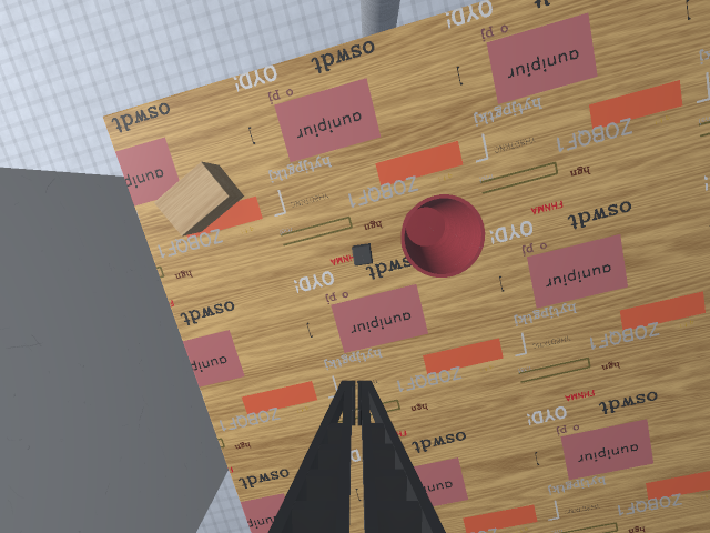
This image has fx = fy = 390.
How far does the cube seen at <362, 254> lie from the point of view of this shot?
0.397 m
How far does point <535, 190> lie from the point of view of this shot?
0.397 m
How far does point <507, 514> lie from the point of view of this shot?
0.467 m
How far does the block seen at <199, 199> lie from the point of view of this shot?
0.367 m
